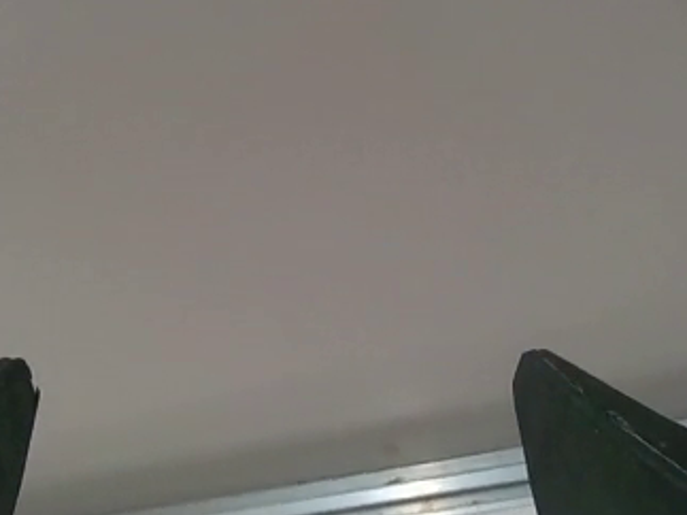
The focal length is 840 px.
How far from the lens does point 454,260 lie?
0.350 metres

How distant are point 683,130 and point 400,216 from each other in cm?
10.4

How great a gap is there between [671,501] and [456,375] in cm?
34.6

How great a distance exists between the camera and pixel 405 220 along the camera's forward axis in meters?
0.325

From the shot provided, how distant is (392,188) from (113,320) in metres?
0.142

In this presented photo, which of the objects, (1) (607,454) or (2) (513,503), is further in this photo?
(2) (513,503)

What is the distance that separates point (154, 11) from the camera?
0.237 metres

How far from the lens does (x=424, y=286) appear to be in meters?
0.364

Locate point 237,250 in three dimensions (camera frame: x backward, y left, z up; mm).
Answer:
(-333, 42, 3)

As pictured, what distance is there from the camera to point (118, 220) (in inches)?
12.27

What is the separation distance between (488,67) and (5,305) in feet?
0.729

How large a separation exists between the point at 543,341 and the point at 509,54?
7.26 inches

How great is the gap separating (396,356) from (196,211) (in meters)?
0.144

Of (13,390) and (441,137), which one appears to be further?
(441,137)

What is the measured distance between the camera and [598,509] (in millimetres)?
110

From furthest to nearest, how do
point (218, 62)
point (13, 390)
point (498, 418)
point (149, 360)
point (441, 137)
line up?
point (498, 418) > point (149, 360) > point (441, 137) > point (218, 62) > point (13, 390)

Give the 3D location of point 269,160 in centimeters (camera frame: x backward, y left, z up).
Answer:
(-29.2, 2.6, 3.4)

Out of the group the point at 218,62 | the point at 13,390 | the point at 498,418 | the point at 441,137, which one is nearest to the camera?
the point at 13,390

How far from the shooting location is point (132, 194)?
30.1 centimetres

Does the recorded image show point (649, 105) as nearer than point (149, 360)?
Yes

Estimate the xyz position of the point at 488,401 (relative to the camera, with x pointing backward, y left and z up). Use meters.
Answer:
(-0.456, -0.077, -0.077)

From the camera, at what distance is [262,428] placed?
1.532ft

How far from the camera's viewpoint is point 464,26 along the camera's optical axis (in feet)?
0.827
